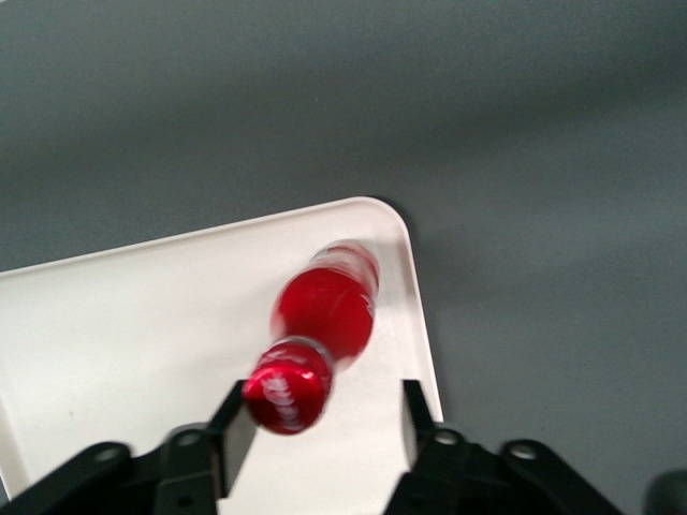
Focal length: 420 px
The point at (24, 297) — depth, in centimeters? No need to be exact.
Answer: 33 centimeters.
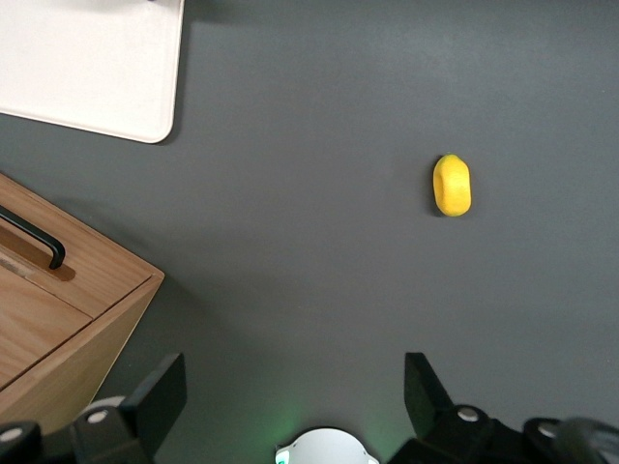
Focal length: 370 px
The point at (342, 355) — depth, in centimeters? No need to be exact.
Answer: 61 centimeters.
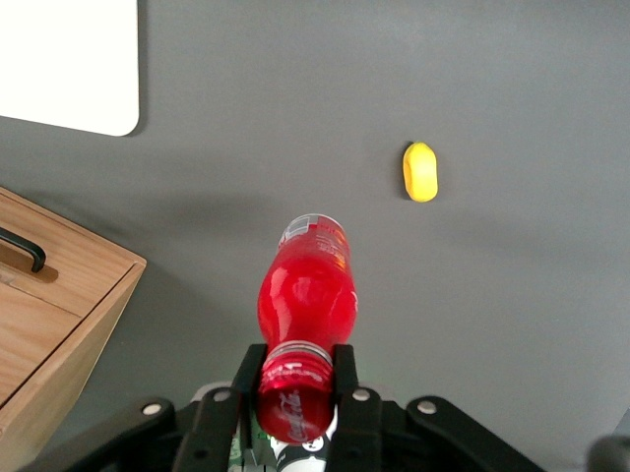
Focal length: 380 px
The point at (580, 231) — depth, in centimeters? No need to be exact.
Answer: 62 centimeters.
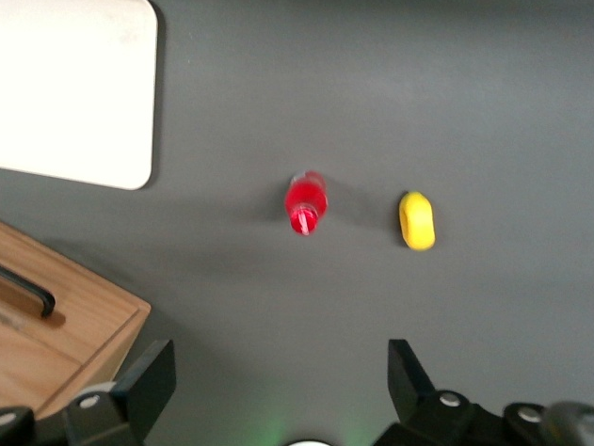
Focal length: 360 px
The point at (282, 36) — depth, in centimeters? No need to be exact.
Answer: 49 centimeters.
